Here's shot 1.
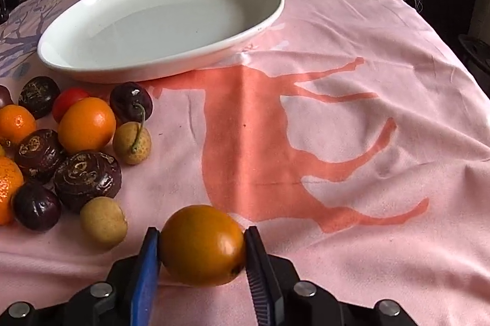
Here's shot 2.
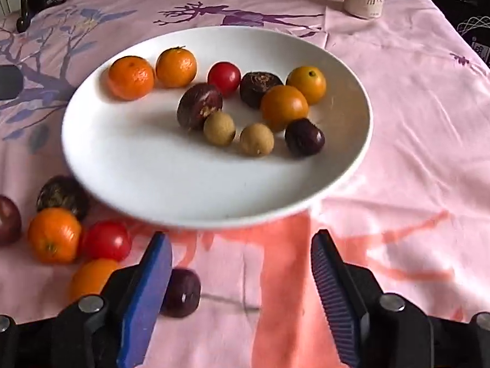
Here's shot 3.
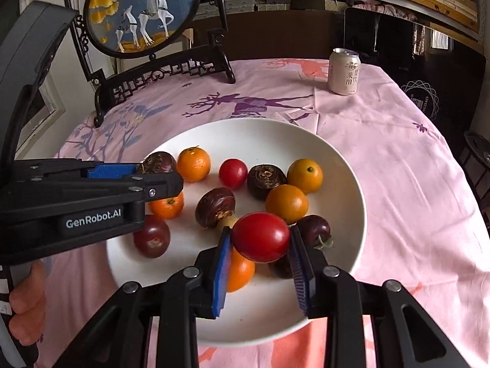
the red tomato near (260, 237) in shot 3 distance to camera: 107 mm
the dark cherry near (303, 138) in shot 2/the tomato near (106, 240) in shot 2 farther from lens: The dark cherry
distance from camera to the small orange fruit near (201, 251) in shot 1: 100 mm
